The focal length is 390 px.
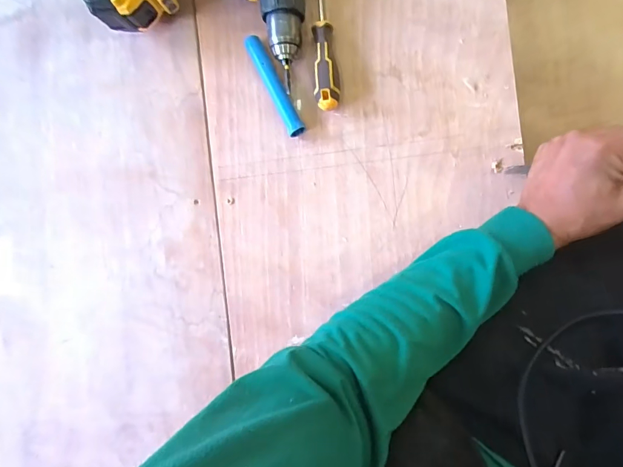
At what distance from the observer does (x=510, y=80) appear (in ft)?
1.473

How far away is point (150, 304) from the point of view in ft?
1.751

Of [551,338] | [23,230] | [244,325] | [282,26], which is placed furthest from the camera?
[23,230]

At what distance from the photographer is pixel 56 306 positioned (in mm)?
566

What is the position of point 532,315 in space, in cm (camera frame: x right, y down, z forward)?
(21.2, 7.8, 34.8)

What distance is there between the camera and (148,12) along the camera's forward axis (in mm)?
488

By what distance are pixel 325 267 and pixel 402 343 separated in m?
0.203

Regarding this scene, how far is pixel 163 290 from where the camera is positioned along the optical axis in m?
0.533

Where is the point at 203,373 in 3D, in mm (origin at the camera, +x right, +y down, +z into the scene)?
(-139, 184, 523)

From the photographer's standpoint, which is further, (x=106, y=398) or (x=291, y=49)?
(x=106, y=398)

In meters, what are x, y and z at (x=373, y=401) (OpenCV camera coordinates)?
(0.048, 0.127, 0.289)

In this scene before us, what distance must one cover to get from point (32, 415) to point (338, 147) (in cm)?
55.1

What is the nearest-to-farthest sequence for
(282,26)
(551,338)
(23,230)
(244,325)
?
(551,338) → (282,26) → (244,325) → (23,230)

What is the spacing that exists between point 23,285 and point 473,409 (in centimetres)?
59.1

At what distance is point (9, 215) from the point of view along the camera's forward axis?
22.40 inches

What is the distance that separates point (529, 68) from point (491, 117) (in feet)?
1.962

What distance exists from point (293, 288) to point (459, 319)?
0.238 meters

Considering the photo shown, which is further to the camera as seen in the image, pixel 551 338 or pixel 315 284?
pixel 315 284

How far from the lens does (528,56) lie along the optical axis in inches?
35.10

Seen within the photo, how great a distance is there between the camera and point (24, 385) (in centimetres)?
57.7

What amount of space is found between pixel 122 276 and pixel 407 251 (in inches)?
14.84

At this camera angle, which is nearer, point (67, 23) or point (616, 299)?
point (616, 299)

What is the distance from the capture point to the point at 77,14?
0.558 metres
